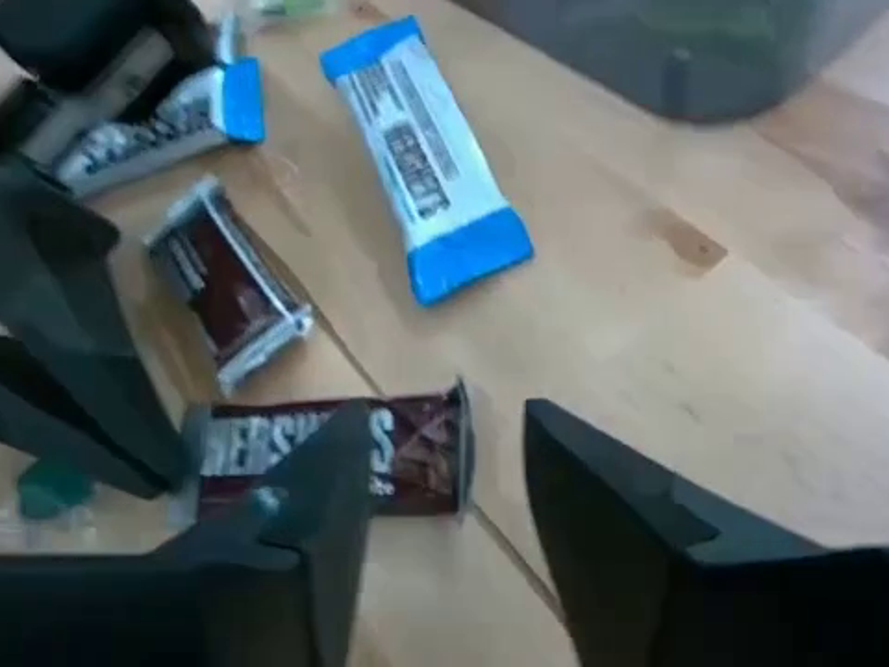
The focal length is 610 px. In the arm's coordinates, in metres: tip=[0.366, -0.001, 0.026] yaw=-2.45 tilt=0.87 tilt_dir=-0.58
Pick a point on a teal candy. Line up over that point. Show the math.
Teal candy: at (50, 491)
Going straight down, the gripper lands at: (498, 471)
Offset right in the picture ≈ -0.118 m
Offset up in the picture ≈ 0.000 m
Picture right, in the arm's axes = (cos(yaw), sin(yaw)) = (cos(-2.45), sin(-2.45)) = (-0.770, -0.638)
Picture up, in the arm's axes = (-sin(yaw), cos(yaw)) = (0.638, -0.770)
Move = offset right × picture right + offset up × picture up = -0.118 × (-0.770, -0.638) + 0.000 × (0.638, -0.770) = (0.091, 0.075) m
Goal = tip + move = (0.366, -0.001) + (0.091, 0.075) = (0.457, 0.074) m
Distance to move = √(0.091² + 0.075²) = 0.118 m
Lined up before the move (within 0.02 m)? 0.118 ≥ 0.02, so no
